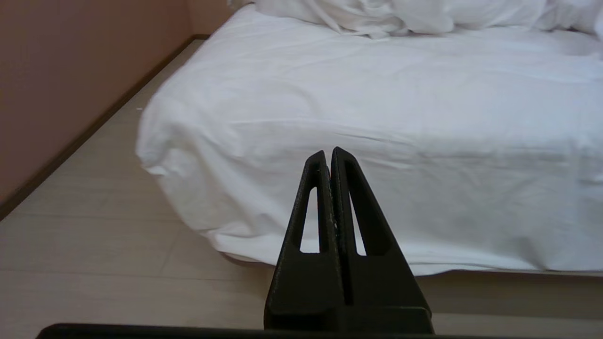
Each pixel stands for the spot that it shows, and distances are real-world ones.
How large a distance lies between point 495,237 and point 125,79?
1.72 metres

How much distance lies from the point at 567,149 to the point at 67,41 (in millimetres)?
1559

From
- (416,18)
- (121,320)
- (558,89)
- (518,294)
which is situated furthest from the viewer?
(518,294)

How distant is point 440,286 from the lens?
0.83 m

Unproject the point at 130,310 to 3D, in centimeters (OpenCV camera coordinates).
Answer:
(-42.2, 33.8, 75.6)

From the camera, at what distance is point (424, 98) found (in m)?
0.44

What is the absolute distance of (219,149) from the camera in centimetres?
44.2

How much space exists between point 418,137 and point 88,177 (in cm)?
116.7

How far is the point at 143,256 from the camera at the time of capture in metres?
0.87

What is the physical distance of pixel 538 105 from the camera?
0.44 meters

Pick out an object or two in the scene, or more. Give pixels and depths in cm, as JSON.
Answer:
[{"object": "duvet", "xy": [400, 16], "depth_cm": 62.8}]

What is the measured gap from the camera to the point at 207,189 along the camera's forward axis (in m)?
0.48

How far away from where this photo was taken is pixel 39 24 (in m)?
1.06

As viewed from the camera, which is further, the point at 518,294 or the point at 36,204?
the point at 36,204

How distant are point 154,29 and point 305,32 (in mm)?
1564

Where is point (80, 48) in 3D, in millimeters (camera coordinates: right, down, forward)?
(-903, -515, 1250)

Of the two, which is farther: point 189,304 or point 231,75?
point 189,304

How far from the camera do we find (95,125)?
1.35 metres
